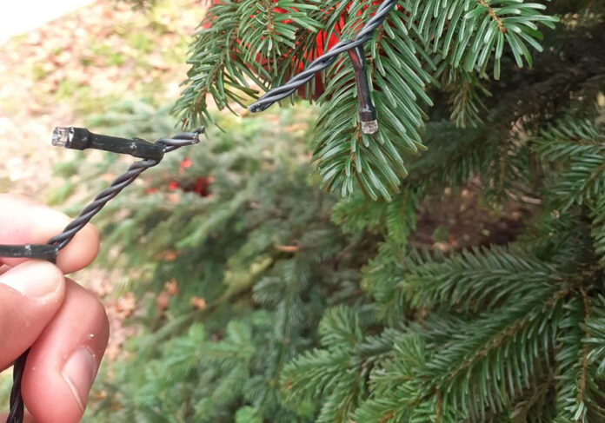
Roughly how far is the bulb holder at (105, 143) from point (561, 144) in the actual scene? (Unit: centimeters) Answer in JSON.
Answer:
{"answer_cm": 14.2}
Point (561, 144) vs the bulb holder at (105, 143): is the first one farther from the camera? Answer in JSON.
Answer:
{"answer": true}
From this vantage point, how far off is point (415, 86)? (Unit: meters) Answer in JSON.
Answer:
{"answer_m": 0.183}
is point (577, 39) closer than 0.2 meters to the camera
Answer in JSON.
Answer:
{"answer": false}
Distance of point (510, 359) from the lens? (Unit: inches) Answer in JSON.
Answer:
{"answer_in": 9.0}
